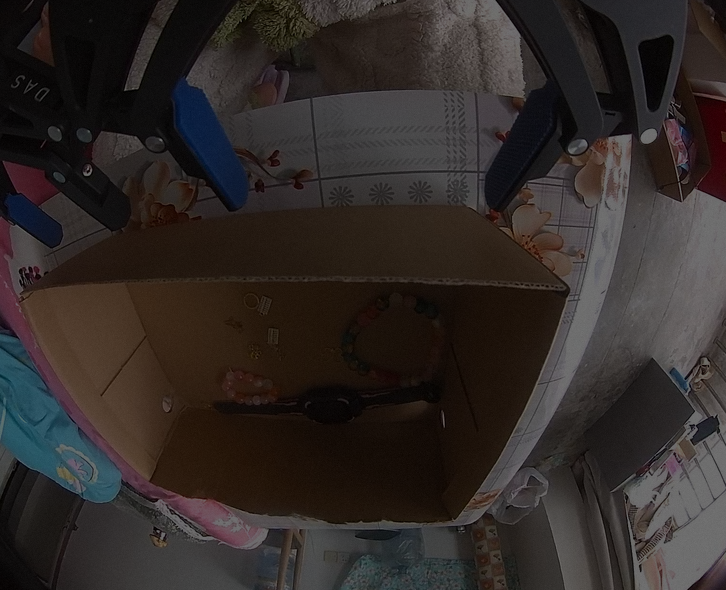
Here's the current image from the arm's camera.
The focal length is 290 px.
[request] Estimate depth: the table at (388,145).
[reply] 16 centimeters
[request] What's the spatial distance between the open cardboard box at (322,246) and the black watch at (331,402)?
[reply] 18 centimeters
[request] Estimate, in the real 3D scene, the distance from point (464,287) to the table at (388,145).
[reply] 10 centimeters
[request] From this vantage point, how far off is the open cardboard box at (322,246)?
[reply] 10 centimeters
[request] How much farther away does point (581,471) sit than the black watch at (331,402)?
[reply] 92 centimeters
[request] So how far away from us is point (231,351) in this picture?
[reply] 23 centimeters
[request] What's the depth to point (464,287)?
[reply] 18 centimeters
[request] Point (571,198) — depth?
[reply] 16 centimeters
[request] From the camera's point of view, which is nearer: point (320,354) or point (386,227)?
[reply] point (386,227)
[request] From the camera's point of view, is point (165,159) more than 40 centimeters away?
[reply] no
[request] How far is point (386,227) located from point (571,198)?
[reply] 14 centimeters
